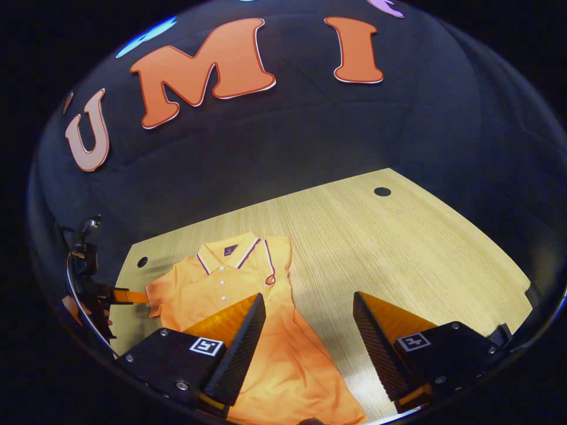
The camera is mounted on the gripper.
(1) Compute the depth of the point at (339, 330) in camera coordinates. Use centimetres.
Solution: 23.5cm.
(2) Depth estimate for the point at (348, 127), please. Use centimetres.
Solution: 48.1cm.
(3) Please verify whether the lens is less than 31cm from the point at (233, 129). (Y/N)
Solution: N.
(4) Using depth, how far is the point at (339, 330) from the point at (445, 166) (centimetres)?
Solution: 79.8cm.
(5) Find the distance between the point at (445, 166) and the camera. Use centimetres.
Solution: 55.7cm.
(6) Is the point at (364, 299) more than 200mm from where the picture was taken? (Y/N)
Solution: N.
